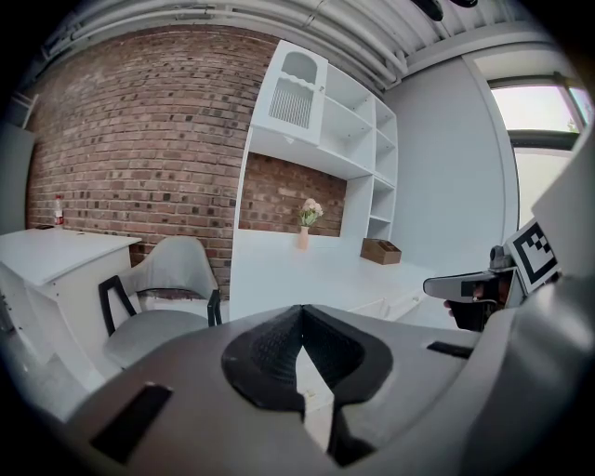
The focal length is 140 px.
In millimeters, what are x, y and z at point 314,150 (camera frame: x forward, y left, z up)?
(599, -78, 410)

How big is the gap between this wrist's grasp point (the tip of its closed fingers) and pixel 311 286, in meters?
0.257

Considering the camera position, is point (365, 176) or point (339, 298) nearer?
point (339, 298)

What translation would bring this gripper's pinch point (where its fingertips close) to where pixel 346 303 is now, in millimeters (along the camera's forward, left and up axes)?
(178, -99, -96)

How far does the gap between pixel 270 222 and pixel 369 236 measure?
2.551ft

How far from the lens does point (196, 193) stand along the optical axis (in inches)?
25.67

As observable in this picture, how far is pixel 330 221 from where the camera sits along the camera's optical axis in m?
1.043

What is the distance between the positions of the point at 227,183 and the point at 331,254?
710 millimetres

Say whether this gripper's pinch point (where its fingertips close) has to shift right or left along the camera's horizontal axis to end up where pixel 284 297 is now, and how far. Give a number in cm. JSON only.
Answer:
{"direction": "left", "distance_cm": 3.8}

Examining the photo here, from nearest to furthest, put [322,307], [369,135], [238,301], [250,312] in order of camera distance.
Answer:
[322,307], [250,312], [238,301], [369,135]

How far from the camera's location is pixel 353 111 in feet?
2.704

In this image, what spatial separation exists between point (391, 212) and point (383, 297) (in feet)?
2.553

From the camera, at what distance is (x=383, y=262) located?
0.655 m

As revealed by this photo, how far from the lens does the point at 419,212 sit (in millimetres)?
792

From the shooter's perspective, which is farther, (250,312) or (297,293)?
(297,293)

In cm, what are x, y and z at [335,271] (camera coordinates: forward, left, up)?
(50.4, -13.7, -12.7)

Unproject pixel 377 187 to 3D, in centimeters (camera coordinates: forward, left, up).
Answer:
(90.7, -57.6, 36.0)

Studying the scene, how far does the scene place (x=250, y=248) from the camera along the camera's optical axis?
647mm

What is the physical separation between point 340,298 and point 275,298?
0.150m

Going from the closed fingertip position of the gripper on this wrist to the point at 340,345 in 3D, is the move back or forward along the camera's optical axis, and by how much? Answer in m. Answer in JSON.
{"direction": "back", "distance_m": 0.045}

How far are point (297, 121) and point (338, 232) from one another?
2.689ft

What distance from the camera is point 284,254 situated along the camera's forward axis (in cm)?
64.1

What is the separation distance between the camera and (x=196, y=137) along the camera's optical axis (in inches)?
23.09

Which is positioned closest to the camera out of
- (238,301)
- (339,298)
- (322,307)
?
(322,307)

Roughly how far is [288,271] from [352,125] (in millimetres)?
955

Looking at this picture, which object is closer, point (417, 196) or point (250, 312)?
point (250, 312)

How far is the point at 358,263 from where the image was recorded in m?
0.640
